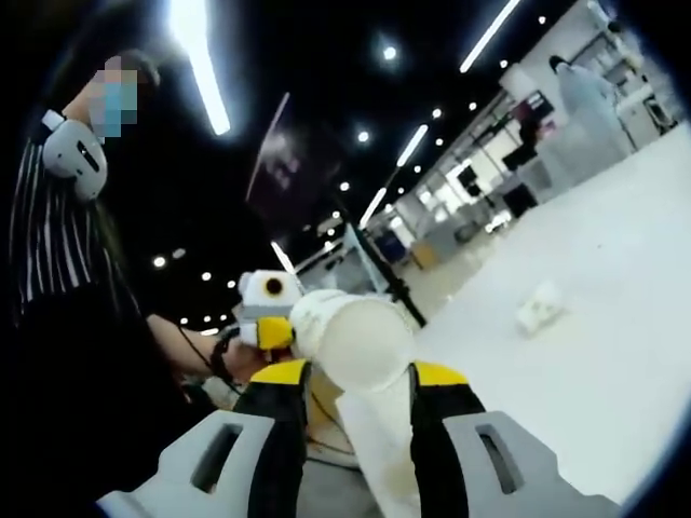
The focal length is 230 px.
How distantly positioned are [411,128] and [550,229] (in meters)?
4.19

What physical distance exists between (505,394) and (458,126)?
19.480 feet

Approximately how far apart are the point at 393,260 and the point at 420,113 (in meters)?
3.33

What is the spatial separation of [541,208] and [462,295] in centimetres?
62.6

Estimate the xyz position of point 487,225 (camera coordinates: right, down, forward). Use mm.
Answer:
(3026, -877, 4680)

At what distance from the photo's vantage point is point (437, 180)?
16.375ft

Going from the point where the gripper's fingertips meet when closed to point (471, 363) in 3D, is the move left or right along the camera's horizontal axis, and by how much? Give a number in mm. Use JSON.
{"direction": "right", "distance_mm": 198}

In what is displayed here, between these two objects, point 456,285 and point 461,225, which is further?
point 461,225

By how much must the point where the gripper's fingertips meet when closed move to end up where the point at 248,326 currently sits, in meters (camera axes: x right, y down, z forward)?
(-0.136, 0.018, 0.108)

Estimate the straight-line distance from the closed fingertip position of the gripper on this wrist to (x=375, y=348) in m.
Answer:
0.02

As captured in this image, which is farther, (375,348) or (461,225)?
(461,225)

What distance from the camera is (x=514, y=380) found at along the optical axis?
0.782 ft

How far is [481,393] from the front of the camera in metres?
0.27

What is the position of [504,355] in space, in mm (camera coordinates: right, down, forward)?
(246, 155, 303)

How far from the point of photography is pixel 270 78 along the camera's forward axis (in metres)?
1.64

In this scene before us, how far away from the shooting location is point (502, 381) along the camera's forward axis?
0.839 ft

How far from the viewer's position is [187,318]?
439.3 centimetres

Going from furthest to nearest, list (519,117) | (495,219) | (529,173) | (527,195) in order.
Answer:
(495,219) → (527,195) → (519,117) → (529,173)

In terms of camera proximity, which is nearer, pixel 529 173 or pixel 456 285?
pixel 529 173

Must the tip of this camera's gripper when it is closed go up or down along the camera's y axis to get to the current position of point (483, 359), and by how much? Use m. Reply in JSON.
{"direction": "down", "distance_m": 0.118}

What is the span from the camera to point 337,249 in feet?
18.64

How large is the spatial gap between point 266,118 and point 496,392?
290.4 centimetres

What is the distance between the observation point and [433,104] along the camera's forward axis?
11.090ft

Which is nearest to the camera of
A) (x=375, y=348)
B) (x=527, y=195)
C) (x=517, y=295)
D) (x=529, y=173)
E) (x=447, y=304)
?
(x=375, y=348)

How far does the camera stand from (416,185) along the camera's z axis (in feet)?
16.91

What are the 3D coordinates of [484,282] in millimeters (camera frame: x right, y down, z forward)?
(404, 62, 651)

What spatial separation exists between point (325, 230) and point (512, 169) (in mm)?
4644
